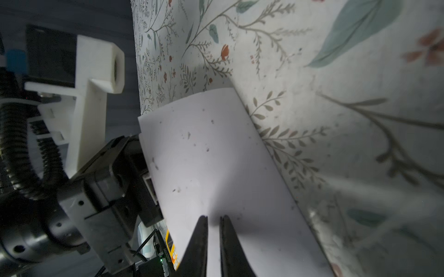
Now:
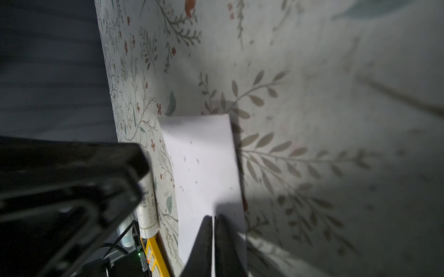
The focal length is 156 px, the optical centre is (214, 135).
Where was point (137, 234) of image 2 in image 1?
[158, 242]
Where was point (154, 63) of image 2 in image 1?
[193, 88]
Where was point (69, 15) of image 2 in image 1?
hidden
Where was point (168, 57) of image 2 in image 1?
[206, 84]
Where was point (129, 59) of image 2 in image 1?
[167, 85]
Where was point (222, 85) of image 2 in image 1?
[246, 101]
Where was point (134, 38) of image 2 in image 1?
[175, 71]
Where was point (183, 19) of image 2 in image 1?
[219, 61]
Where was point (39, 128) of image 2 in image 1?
hidden
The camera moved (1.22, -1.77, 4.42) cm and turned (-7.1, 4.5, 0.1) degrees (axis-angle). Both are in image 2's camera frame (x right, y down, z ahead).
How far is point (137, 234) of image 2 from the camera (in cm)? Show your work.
In image 1: (158, 242)
Lens distortion: small, but non-square pixels can throw off triangulation
Depth by eye ≈ 40.5 cm
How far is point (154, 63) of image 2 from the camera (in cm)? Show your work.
In image 1: (193, 88)
Lens distortion: small, but non-square pixels can throw off triangulation
Depth by eye ≈ 14.0 cm
